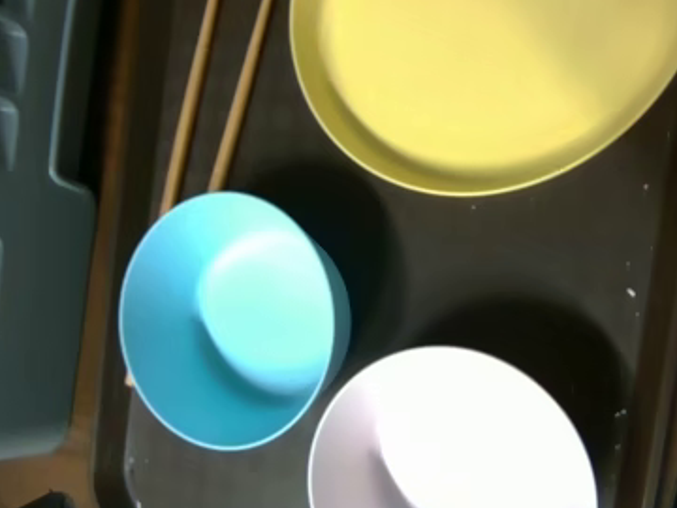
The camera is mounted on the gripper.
[request] the light blue bowl at (236, 309) how wide
[reply] approximately 115 mm
[request] Which is further into the scene, the light blue bowl at (236, 309) or the yellow plate?
[reply] the light blue bowl
